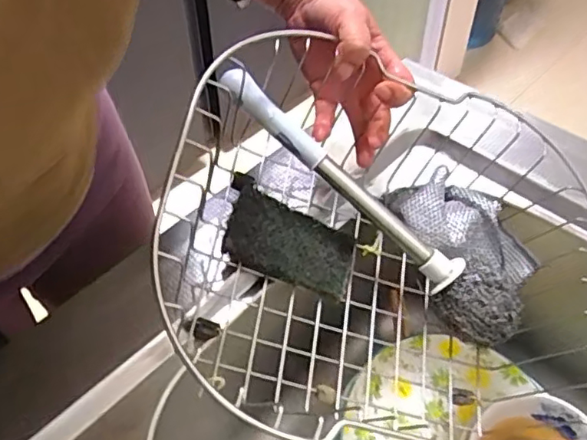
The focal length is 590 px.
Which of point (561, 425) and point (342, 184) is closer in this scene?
point (342, 184)

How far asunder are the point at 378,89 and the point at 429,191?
10.0 cm

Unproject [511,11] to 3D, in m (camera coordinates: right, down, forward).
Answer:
(0.820, -0.784, 2.231)

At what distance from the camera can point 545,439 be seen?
0.49m

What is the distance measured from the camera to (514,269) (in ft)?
1.58

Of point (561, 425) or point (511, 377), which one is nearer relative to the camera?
point (561, 425)

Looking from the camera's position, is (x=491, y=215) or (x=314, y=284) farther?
(x=491, y=215)

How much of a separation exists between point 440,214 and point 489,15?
5.770 ft

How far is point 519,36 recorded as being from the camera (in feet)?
7.03

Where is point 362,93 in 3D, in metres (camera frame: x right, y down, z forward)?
(0.056, -0.102, 0.477)

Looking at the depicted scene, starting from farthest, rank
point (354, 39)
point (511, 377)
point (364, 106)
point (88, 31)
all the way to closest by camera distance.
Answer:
point (511, 377), point (364, 106), point (354, 39), point (88, 31)

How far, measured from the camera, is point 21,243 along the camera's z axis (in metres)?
0.43

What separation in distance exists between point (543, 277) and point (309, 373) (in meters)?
0.27

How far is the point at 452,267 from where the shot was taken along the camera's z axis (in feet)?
1.45

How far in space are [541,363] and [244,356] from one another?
34.0 cm

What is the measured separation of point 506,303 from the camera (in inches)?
16.94

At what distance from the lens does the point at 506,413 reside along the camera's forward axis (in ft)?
1.71

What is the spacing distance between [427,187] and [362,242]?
7.0 cm

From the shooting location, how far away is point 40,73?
281mm

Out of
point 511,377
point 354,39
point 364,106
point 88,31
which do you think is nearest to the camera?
point 88,31

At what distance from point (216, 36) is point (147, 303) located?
3.570ft

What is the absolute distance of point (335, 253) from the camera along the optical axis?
0.46m

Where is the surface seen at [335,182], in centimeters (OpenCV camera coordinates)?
(3.2, -2.8, 44.3)
